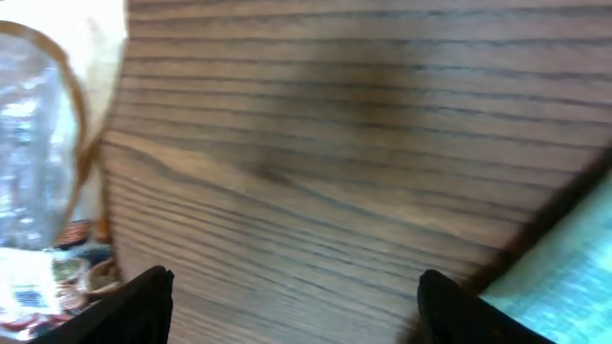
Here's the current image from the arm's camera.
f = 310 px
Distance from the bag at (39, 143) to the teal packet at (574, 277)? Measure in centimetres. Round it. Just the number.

20

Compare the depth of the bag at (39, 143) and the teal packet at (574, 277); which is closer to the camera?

teal packet

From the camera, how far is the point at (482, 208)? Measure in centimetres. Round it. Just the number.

11

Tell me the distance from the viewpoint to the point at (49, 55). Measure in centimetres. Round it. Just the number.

13

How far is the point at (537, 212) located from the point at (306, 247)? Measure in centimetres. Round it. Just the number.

9

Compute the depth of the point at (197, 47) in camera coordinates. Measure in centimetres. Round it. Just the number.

13

